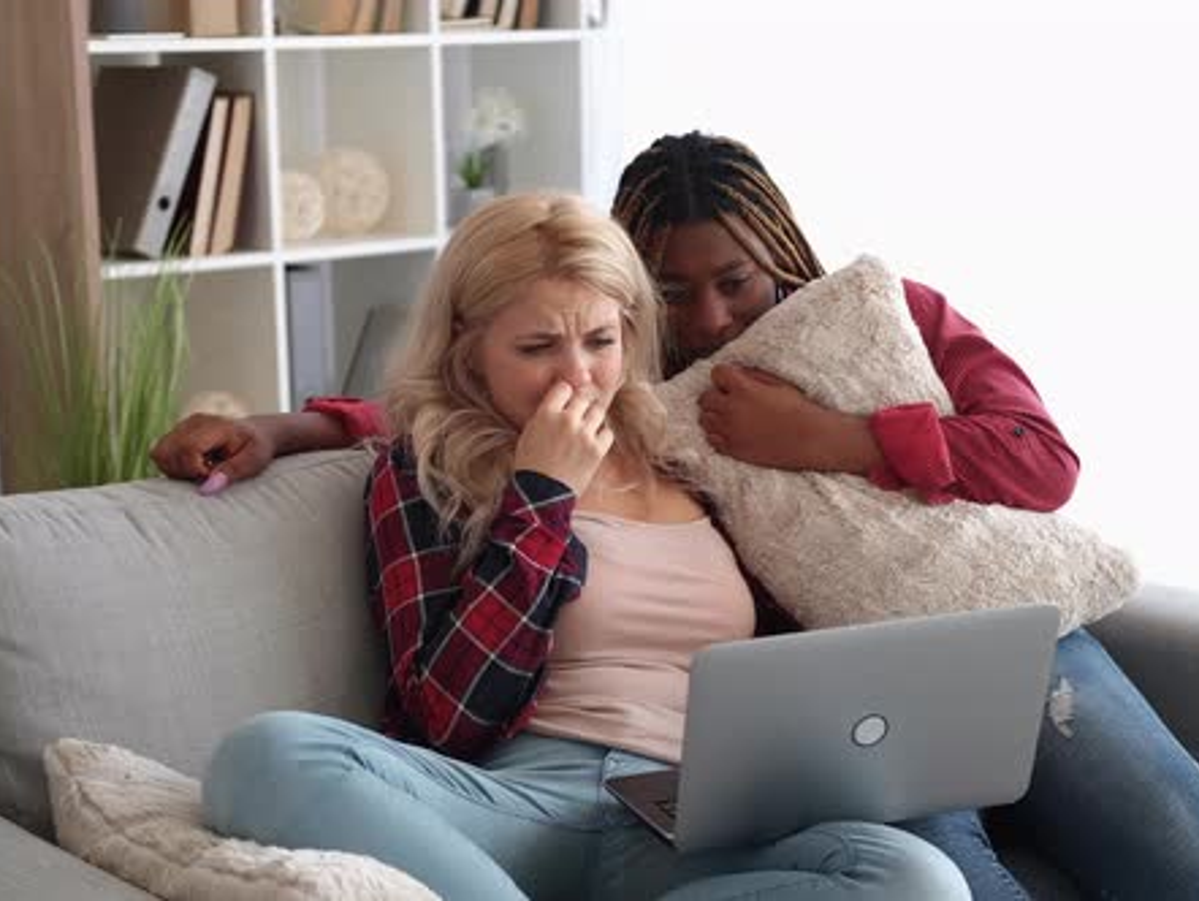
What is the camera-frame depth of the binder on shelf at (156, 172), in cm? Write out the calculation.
Edge pixels: (155, 66), (155, 258)
Real size across the line of sight ≈ 29.3 cm
Apparent size = 258 − 66 = 192 px
Focal length ≈ 2230 px
Depth = focal length × real size ÷ apparent size = 2230 × 29.3 ÷ 192 = 340.3 cm
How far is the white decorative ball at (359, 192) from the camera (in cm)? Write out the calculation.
Edge pixels: (354, 147), (354, 237)
Real size across the line of sight ≈ 15.0 cm
Apparent size = 237 − 147 = 90 px
Depth = focal length × real size ÷ apparent size = 2230 × 15.0 ÷ 90 = 371.7 cm
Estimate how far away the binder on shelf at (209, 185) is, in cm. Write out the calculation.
Edge pixels: (222, 94), (196, 257)
Real size across the line of sight ≈ 25.3 cm
Apparent size = √((222 − 196)² + (257 − 94)²) = 165 px
Depth = focal length × real size ÷ apparent size = 2230 × 25.3 ÷ 165 = 341.9 cm
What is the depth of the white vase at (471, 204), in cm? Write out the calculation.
Edge pixels: (449, 223), (497, 191)
Real size across the line of sight ≈ 10.3 cm
Apparent size = √((497 − 449)² + (223 − 191)²) = 58 px
Depth = focal length × real size ÷ apparent size = 2230 × 10.3 ÷ 58 = 396.0 cm
